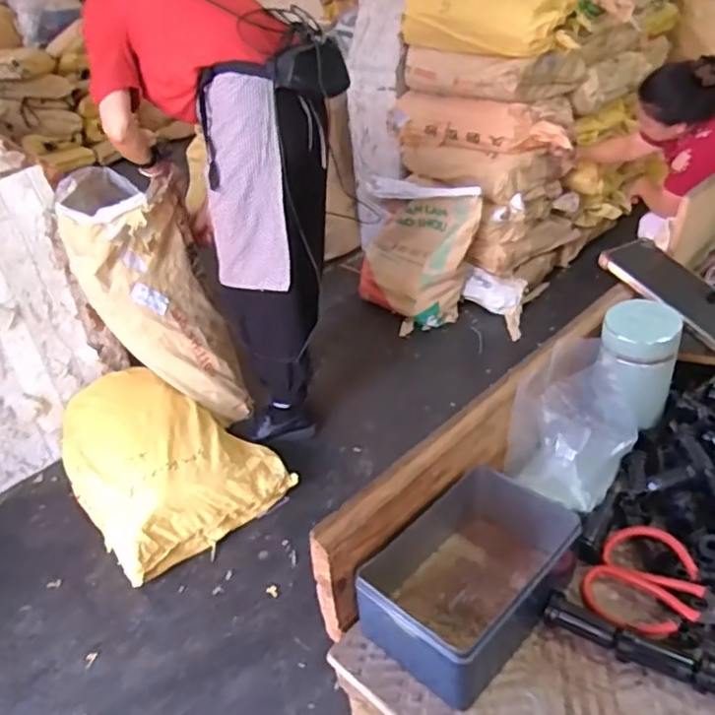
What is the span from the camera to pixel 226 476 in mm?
1570

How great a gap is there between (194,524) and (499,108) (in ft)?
5.38

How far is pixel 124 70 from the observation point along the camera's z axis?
1.44 m

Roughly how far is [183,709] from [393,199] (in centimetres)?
171.3

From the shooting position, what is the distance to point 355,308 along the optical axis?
2508 millimetres

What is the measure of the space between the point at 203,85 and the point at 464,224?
3.520ft

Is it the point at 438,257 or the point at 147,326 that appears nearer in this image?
the point at 147,326

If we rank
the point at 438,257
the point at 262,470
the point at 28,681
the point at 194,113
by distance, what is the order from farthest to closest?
the point at 438,257 > the point at 262,470 > the point at 194,113 > the point at 28,681

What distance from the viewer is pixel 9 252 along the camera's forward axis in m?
1.58

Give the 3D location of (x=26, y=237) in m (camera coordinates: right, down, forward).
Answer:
(-0.828, -0.299, 1.602)

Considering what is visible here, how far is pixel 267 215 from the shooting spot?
1453mm

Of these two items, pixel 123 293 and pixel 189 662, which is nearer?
pixel 189 662

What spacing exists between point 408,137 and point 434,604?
216.2cm

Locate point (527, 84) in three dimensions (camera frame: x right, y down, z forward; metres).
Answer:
(0.551, -0.887, 2.082)

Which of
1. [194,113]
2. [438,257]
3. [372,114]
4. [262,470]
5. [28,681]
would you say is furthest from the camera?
[372,114]

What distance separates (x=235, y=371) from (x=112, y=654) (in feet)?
2.70

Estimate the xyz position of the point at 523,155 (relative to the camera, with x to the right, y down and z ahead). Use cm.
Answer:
(55.9, -68.1, 216.0)

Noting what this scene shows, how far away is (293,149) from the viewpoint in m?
1.41

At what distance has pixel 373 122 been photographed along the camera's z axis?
253.6cm

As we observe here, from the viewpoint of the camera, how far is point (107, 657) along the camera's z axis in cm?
131.3

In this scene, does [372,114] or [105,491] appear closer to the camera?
[105,491]

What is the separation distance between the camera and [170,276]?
1.68 meters

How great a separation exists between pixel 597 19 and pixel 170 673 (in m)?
2.52
